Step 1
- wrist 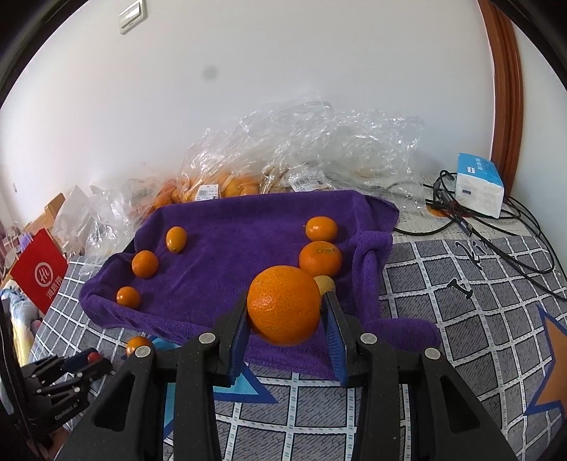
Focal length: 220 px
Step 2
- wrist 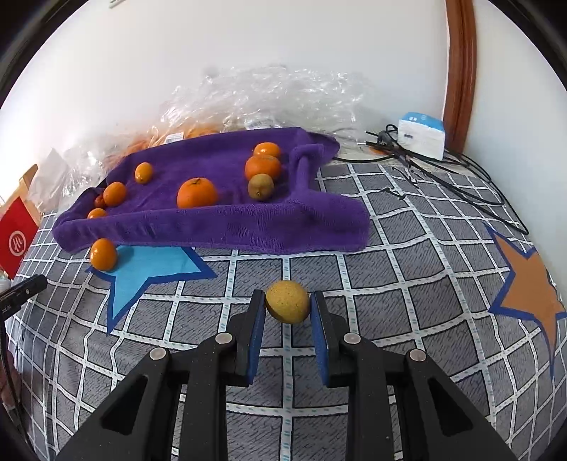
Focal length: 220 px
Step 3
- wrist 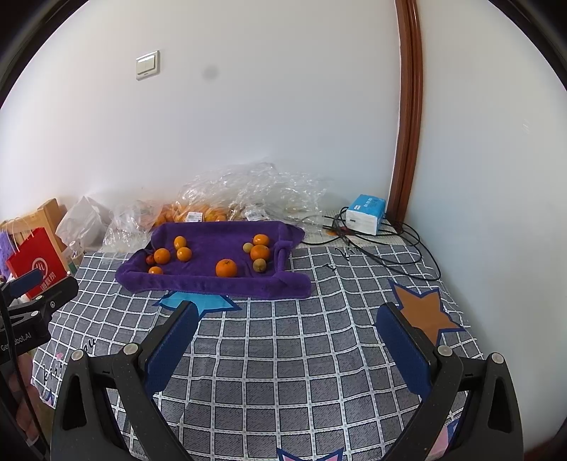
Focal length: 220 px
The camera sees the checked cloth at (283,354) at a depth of 0.29 m.
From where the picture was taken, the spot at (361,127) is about 0.57 m away.
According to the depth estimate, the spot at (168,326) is 0.08 m from the camera.
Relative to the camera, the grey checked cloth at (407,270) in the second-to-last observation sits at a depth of 0.15 m.
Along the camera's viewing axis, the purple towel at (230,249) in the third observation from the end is 0.27 m out.
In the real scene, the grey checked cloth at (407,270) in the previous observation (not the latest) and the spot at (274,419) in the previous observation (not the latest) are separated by 0.14 m, point to point.
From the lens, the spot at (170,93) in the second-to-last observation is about 0.37 m away.
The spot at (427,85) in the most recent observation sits 0.41 m from the camera.
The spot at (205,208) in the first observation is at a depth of 0.32 m.
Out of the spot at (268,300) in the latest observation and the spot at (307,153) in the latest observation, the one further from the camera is the spot at (307,153) in the latest observation.
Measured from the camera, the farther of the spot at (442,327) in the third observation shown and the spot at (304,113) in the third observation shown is the spot at (304,113) in the third observation shown.
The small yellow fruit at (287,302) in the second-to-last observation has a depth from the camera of 0.11 m.
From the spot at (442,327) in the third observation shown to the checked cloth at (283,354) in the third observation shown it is 0.29 m.
